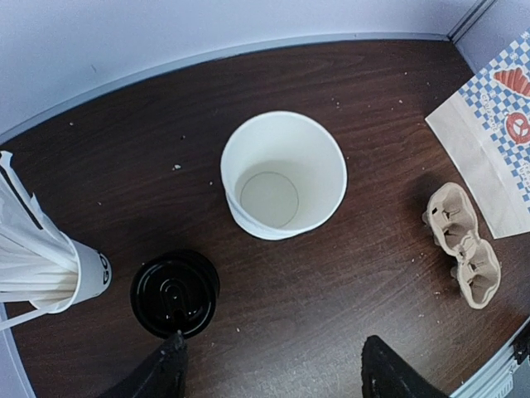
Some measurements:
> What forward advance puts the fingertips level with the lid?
0.153 meters
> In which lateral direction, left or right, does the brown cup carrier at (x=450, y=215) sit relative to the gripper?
right
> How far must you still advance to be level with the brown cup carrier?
0.312 meters
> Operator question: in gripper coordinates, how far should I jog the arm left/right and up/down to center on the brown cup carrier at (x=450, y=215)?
0.302 meters to the right, 0.098 meters down
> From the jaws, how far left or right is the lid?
0.105 meters to the left
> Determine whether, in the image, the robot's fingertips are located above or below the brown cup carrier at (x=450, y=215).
below
